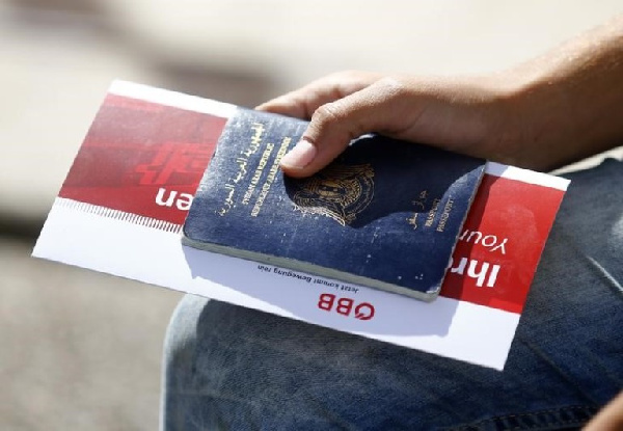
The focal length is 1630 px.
the spot at x=587, y=96 observed depth: 0.84 meters
the blue passport at x=334, y=206 observed depth: 0.75 meters
the spot at x=131, y=155 observed depth: 0.78 meters
